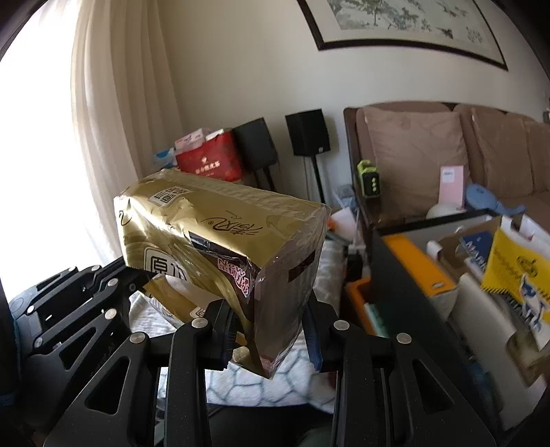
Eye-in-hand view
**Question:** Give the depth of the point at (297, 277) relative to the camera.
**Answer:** The depth at the point at (297, 277) is 8.5 cm.

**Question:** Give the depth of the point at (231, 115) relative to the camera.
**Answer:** The depth at the point at (231, 115) is 108.4 cm.

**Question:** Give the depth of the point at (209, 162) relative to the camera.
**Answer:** The depth at the point at (209, 162) is 83.6 cm.

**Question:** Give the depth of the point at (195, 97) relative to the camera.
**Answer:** The depth at the point at (195, 97) is 105.3 cm.

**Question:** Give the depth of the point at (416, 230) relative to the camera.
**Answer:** The depth at the point at (416, 230) is 26.0 cm.

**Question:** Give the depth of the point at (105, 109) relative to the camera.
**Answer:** The depth at the point at (105, 109) is 53.1 cm.

